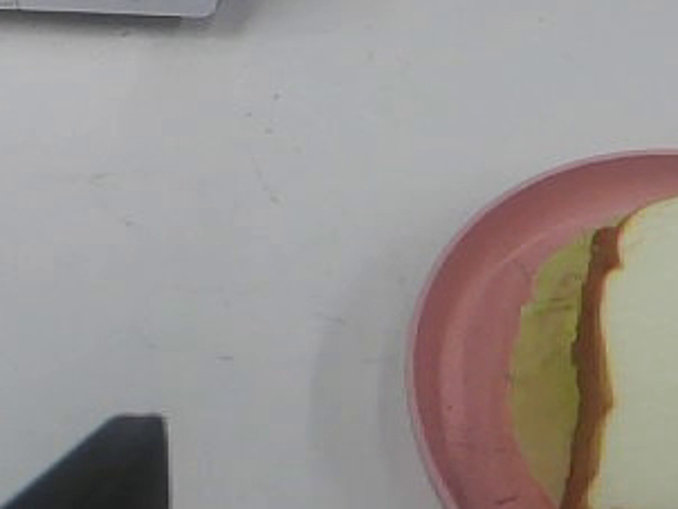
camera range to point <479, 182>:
47.8 cm
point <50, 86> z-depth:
53.5 cm
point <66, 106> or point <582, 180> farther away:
point <66, 106>
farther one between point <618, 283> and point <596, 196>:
point <596, 196>
